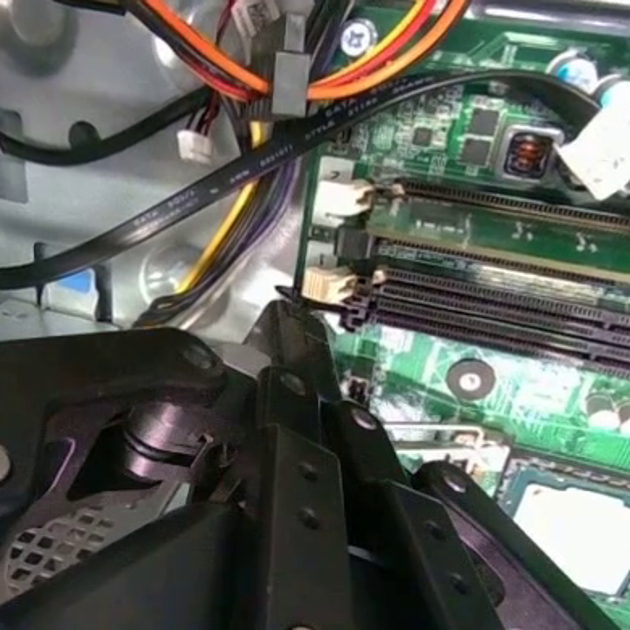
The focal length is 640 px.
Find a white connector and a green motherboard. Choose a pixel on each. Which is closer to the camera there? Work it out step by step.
White connector: pixel (343, 201), depth ≈ 13.4 cm
Green motherboard: pixel (622, 461), depth ≈ 16.4 cm
Compare the depths: 13.4 < 16.4
Answer: white connector
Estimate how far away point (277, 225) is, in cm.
17.0
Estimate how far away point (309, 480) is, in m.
0.09
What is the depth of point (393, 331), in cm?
16.6
